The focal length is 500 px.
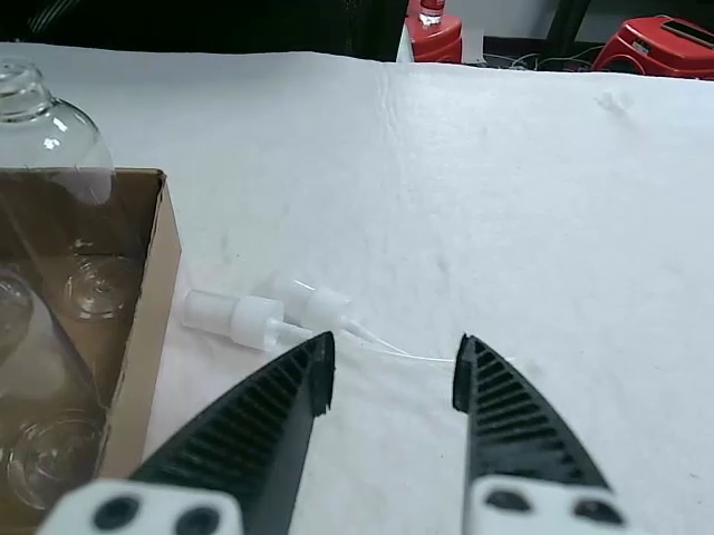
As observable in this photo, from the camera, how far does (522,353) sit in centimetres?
25.9

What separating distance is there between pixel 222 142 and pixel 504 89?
0.25 meters

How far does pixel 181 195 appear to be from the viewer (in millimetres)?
316

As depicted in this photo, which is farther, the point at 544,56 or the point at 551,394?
the point at 544,56

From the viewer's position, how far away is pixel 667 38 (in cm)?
131.5

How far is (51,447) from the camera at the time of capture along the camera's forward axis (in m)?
0.20

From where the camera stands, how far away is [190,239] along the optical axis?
0.29 metres

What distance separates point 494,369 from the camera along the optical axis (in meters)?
0.12

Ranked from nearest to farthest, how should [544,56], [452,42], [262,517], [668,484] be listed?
[262,517], [668,484], [452,42], [544,56]

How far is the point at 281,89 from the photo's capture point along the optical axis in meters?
0.41

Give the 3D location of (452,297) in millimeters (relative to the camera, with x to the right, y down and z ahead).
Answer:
(48, 16, 280)

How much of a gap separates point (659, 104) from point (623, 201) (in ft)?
0.54

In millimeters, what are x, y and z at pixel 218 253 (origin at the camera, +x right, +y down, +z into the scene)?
(-84, -8, 286)

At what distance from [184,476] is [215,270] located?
0.661 feet

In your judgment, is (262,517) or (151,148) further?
(151,148)

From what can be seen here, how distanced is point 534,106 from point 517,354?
256 millimetres

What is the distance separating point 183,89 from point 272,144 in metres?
0.10

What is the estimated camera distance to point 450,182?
1.146 feet

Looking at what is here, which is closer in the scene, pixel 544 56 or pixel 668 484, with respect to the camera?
pixel 668 484

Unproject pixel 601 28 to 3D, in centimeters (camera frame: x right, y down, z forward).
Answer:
(87.1, -88.8, 186.8)

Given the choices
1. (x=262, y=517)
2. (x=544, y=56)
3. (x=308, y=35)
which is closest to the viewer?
(x=262, y=517)

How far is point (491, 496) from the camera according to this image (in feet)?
0.25

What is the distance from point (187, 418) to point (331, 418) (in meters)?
0.06
